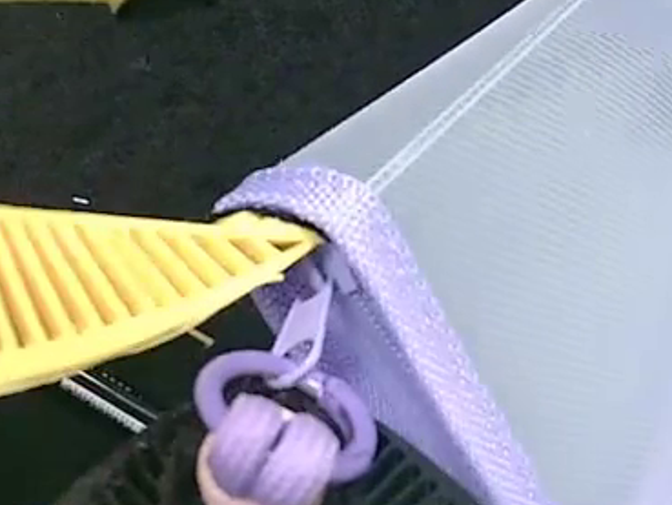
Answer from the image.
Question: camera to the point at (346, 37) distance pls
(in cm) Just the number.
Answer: 26.0

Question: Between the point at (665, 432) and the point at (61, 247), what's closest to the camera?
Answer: point at (61, 247)

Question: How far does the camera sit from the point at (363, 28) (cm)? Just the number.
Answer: 26.1

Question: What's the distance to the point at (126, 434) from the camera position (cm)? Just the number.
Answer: 23.1

